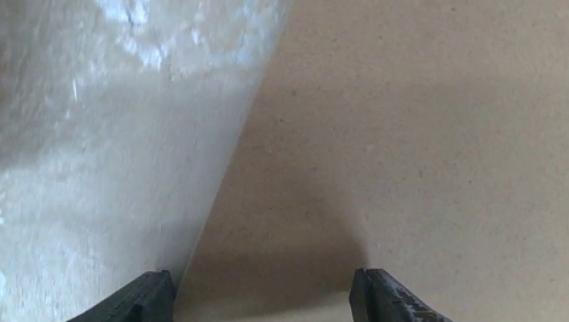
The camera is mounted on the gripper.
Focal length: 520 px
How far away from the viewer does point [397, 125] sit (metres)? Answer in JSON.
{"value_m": 0.145}

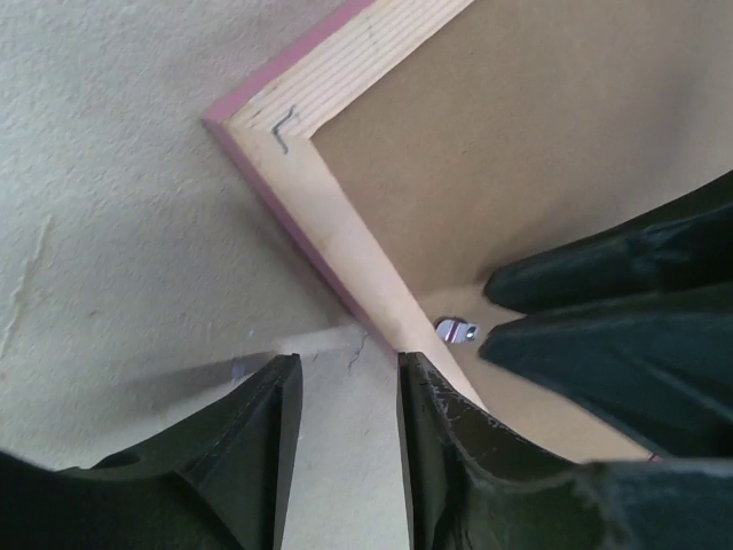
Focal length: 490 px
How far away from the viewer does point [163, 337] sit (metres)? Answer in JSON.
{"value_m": 0.134}

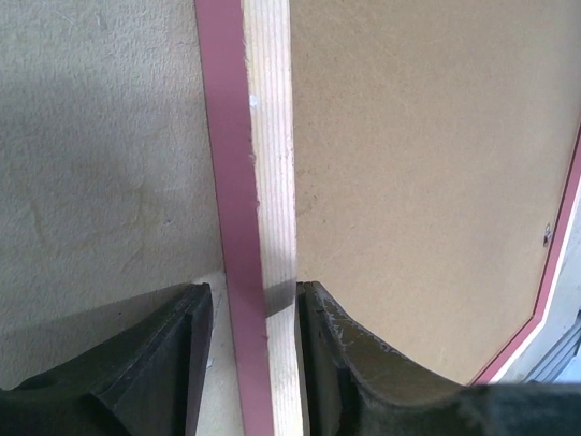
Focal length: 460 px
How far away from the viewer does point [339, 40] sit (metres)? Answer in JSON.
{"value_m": 0.161}

